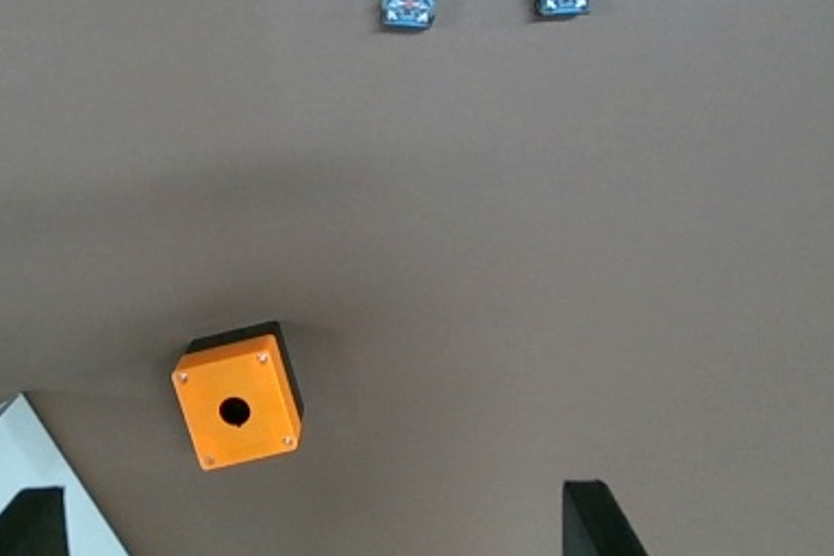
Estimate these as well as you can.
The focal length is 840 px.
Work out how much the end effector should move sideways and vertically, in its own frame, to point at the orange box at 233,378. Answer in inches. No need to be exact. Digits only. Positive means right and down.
[-3, 5]
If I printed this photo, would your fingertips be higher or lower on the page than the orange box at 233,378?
lower
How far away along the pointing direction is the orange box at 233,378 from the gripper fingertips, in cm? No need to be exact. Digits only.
42
